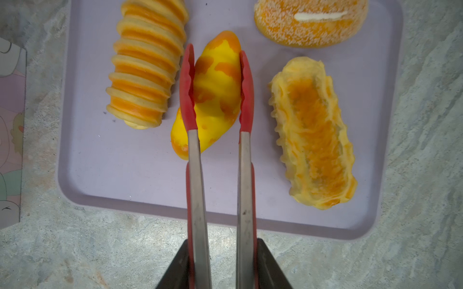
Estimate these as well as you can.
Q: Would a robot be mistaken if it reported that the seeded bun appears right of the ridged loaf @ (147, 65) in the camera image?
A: no
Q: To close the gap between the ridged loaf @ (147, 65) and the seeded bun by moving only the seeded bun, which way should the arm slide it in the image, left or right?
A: left
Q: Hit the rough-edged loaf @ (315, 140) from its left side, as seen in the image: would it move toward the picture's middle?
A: no
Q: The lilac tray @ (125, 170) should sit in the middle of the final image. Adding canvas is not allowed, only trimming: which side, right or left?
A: right
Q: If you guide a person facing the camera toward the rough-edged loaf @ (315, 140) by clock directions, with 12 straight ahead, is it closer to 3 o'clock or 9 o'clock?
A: 9 o'clock
